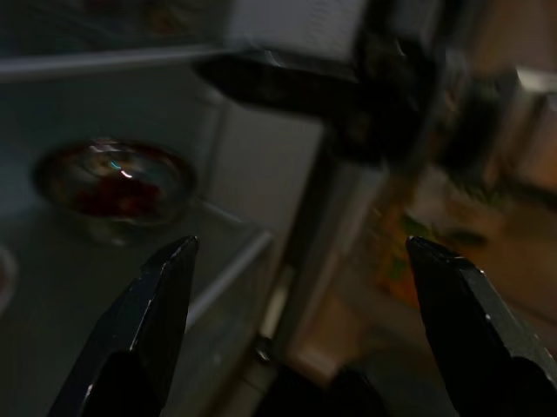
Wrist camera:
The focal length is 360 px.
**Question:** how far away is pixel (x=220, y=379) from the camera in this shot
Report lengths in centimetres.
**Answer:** ~52.9 cm

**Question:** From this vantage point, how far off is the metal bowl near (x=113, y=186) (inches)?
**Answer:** ~16.9 in

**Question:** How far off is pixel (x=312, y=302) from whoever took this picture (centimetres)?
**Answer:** ~54.4 cm

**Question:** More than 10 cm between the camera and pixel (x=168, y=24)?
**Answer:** yes

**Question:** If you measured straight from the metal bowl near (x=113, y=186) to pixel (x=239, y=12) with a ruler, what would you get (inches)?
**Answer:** ~10.1 in

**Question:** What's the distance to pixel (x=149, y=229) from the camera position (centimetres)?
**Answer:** ~38.8 cm

